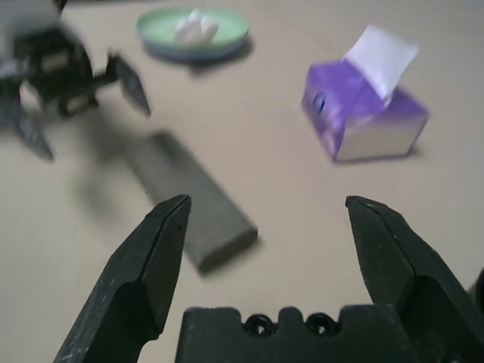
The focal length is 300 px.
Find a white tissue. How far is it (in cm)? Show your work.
Location: (380, 54)
Edges: (367, 79), (393, 34)
Size in the image = sqrt((393 - 367)^2 + (79 - 34)^2) = 52 px
Real size: about 5.5 cm
Depth = focal length * real size / size in the image = 300 * 5.5 / 52 = 31.7 cm
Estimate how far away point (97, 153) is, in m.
0.327
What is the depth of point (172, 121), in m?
0.371
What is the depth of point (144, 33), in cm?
50.7
